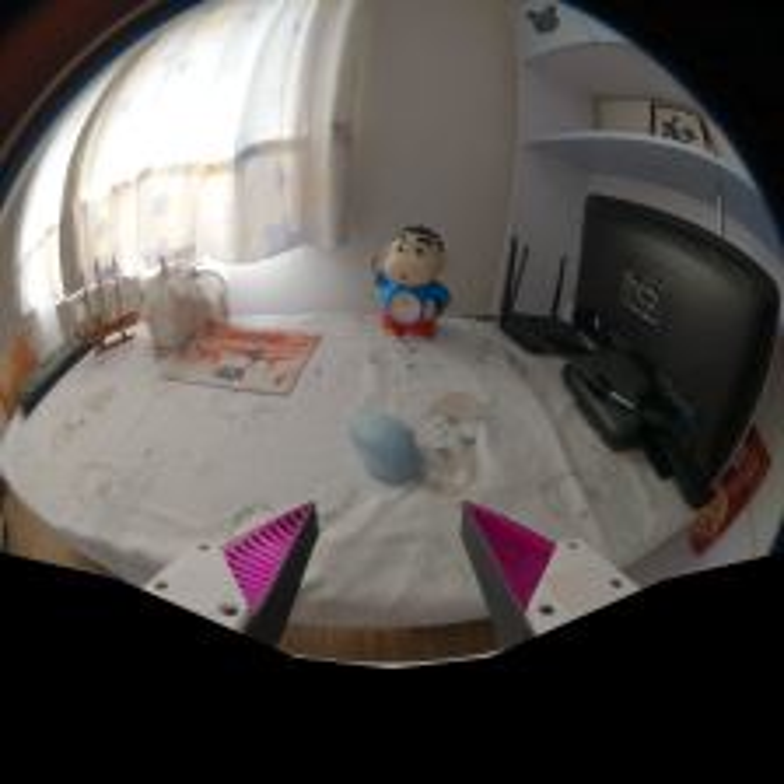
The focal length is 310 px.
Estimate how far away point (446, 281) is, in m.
0.86
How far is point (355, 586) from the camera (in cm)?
22.3
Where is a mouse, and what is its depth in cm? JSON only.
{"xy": [386, 449], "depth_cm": 32.3}
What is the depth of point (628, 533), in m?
0.26
